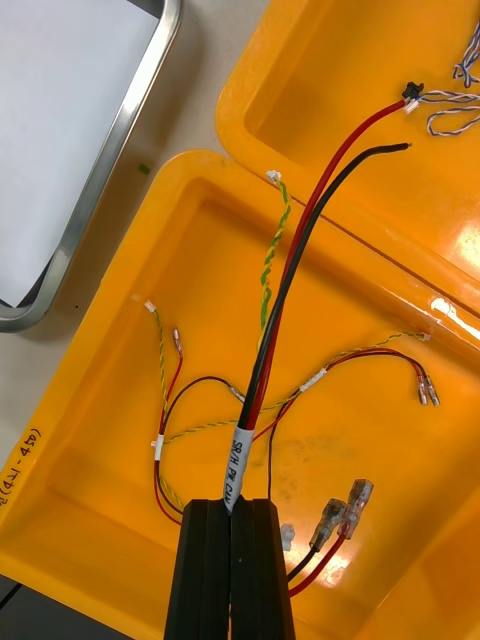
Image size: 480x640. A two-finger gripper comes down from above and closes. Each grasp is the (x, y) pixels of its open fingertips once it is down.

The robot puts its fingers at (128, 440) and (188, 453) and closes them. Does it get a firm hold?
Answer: Yes

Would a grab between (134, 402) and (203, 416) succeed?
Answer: Yes

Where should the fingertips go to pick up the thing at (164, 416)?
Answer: [[141, 425], [183, 438]]

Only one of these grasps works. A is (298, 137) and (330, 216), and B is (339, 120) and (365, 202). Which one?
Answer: B

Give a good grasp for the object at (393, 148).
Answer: [[359, 111], [388, 190]]

